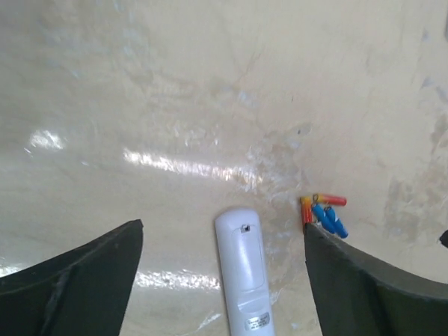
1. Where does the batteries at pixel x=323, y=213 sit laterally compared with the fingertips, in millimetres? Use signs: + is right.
106
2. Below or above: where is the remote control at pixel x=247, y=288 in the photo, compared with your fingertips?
below
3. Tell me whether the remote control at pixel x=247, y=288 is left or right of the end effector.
right
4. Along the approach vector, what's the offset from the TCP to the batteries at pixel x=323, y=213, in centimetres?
11.3
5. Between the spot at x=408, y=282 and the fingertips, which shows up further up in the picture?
the fingertips
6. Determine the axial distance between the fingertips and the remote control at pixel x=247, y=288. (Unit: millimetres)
29
